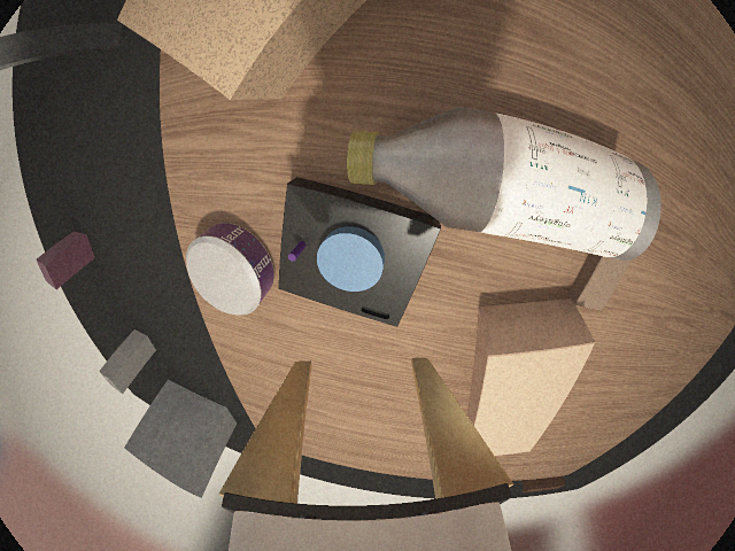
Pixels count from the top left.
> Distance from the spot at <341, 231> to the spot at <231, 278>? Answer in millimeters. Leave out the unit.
107
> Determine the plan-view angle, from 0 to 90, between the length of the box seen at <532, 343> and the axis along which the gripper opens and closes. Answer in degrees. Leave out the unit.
78
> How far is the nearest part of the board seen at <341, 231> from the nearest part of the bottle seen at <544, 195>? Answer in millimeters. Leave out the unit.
14
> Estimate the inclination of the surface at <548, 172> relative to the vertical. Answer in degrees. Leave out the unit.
70
